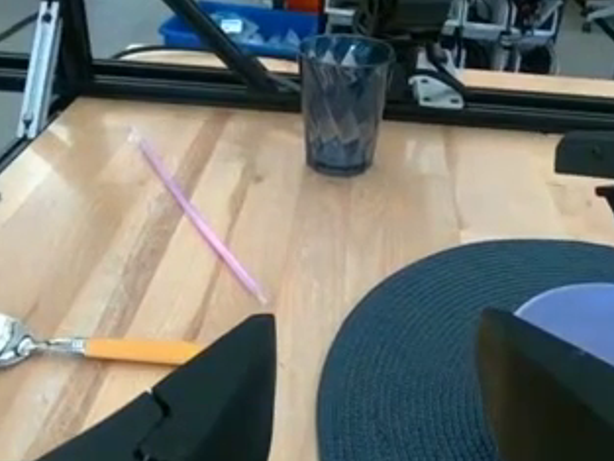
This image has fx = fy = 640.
camera depth of the orange handle @ (x=138, y=350) ... 16 inches.
the spot at (x=605, y=257) distance from viewpoint ... 20 inches.
true distance the spot at (x=605, y=257) to the orange handle @ (x=138, y=350) ... 14 inches.
depth of the spot at (x=330, y=377) ... 16 inches.
the spot at (x=320, y=187) z-depth ... 23 inches.
camera range to the spot at (x=409, y=110) ... 28 inches.
